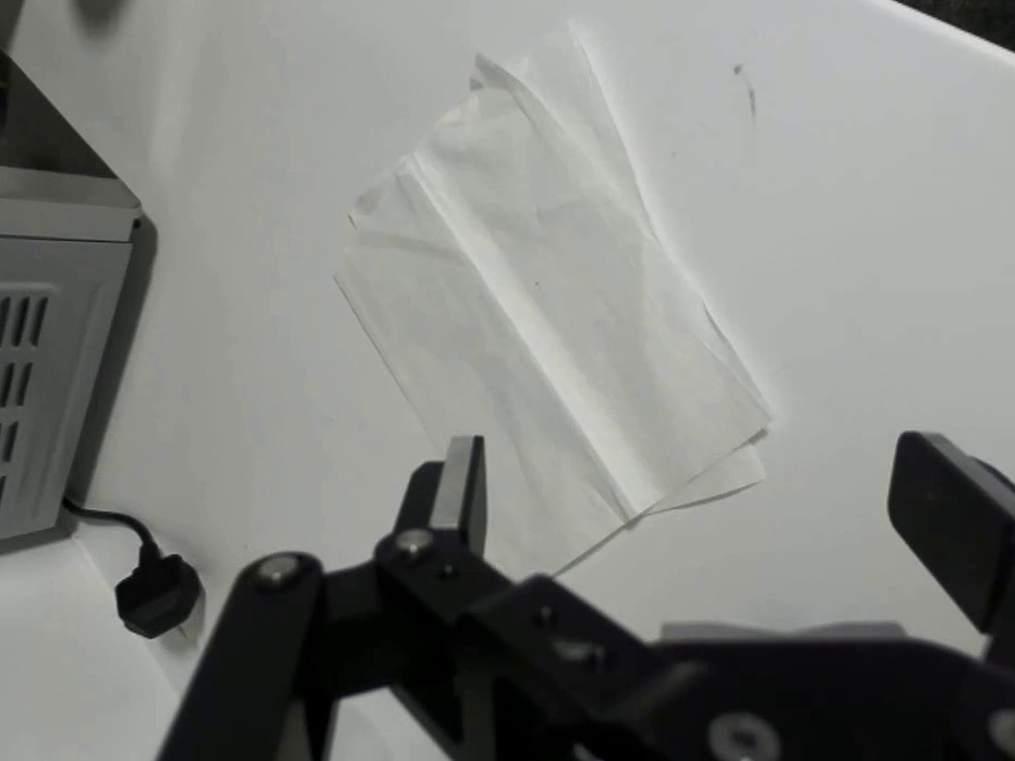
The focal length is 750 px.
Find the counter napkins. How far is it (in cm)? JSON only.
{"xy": [559, 280], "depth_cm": 31.6}
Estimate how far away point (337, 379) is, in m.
0.406
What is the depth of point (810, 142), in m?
0.256
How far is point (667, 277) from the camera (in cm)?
28.8
